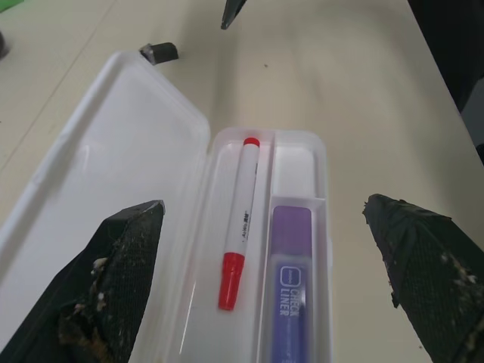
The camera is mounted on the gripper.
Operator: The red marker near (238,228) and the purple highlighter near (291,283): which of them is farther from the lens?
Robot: red marker
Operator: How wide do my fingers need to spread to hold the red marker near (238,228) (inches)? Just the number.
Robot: 0.5
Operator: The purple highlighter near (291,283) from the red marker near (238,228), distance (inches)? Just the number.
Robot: 1.9
